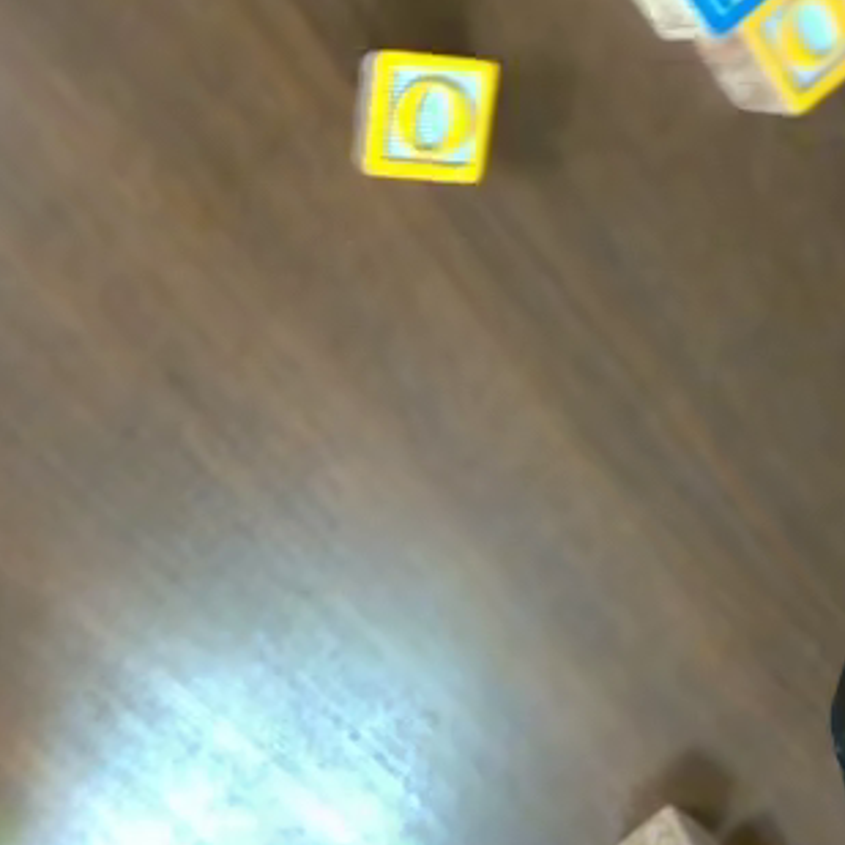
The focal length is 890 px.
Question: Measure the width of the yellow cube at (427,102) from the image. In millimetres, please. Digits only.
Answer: 33

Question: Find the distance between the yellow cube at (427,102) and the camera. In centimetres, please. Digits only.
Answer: 21.9

